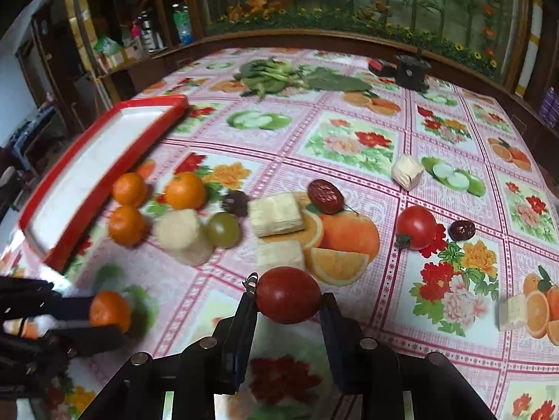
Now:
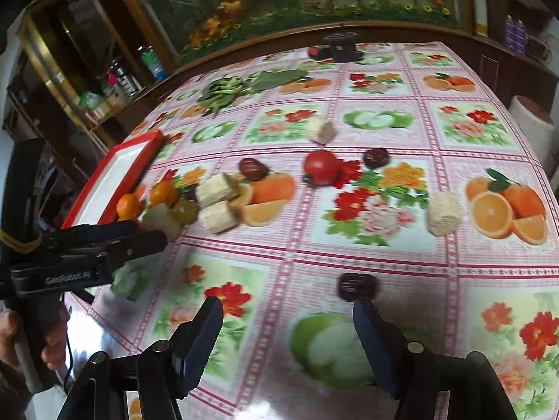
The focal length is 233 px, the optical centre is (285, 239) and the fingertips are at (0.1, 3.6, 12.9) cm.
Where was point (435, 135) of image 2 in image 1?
[504, 216]
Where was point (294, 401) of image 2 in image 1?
out of view
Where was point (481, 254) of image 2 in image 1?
[525, 351]
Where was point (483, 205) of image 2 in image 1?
[533, 304]
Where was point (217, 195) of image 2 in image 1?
[281, 225]
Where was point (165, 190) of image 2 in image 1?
[193, 187]
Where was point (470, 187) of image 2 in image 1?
[526, 283]
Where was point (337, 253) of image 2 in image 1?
[421, 339]
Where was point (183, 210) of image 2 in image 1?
[222, 230]
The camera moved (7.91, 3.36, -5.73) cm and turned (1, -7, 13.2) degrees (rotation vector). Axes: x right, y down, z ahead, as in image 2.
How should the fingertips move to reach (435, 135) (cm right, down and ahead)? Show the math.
Same point in image 1: (504, 216)
Lens distortion: too large to triangulate
Depth ~ 19.3 cm
Right of the camera ~ 16.1 cm
Down from the camera ~ -11.0 cm
Offset = (right, down, depth) - fingertips = (16.1, -11.0, 19.3) - (0.1, 3.6, 12.9) = (16.0, -14.6, 6.4) cm
Between the fingers? no
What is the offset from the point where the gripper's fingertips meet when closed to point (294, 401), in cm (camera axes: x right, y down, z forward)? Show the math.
Same point in image 1: out of view, so can't triangulate
Depth ~ 12.1 cm
Right of the camera ~ 0.6 cm
Down from the camera ~ 10.2 cm
Offset = (right, down, depth) - fingertips = (0.6, 10.2, 12.1) - (0.1, 3.6, 12.9) = (0.5, 6.6, -0.8) cm
Between the fingers? no
